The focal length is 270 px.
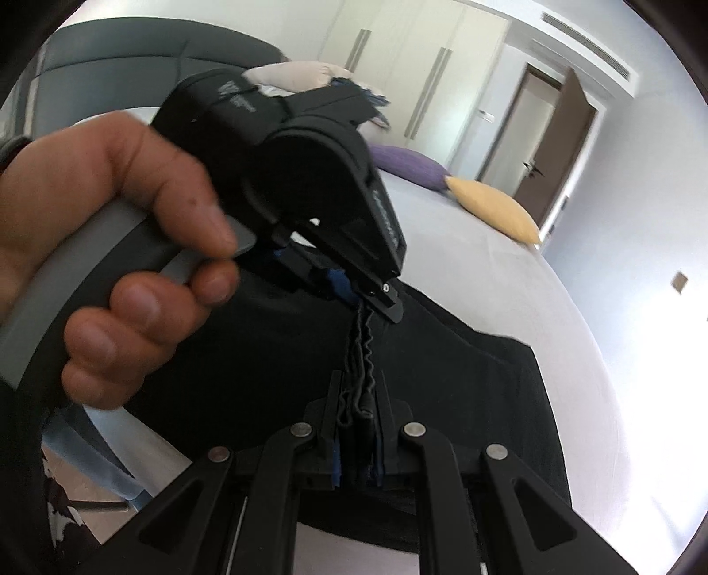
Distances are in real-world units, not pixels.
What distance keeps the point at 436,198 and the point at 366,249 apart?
1064 millimetres

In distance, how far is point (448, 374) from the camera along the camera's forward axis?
0.316 m

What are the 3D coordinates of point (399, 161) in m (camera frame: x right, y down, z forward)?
(0.196, -0.652, 1.112)

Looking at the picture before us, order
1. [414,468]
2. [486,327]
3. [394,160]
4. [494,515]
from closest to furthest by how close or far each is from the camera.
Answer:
[494,515], [414,468], [486,327], [394,160]

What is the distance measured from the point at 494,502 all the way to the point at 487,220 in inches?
46.19

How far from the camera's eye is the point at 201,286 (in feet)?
0.282

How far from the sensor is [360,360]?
4.38 inches

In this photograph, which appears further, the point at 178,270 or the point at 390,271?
the point at 390,271

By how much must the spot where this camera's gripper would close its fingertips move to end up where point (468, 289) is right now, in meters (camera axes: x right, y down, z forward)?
(0.218, -0.066, 0.373)

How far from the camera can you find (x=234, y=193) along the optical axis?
86mm

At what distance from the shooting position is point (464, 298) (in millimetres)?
471

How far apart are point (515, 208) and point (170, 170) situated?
4.194 ft

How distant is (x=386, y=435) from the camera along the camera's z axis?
0.264 feet

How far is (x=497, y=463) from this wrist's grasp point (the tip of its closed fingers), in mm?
80

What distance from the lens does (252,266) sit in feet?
0.446

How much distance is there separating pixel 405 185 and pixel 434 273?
2.285ft

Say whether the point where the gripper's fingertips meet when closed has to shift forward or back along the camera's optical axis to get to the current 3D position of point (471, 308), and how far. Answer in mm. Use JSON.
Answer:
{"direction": "forward", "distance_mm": 323}

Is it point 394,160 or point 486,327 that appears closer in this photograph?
point 486,327

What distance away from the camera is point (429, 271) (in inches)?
19.85

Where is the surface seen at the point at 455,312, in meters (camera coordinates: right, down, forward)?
(0.163, 0.012, 0.427)

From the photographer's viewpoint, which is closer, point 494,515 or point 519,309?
point 494,515

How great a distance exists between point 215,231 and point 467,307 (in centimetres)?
44.7

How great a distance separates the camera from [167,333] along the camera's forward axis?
75 millimetres

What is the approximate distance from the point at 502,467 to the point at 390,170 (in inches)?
49.93

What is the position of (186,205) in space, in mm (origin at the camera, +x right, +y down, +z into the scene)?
(-53, -31, 70)

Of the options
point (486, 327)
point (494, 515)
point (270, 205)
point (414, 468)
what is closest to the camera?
point (494, 515)

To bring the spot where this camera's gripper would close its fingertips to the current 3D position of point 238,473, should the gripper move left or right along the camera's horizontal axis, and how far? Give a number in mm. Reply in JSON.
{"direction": "left", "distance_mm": 36}
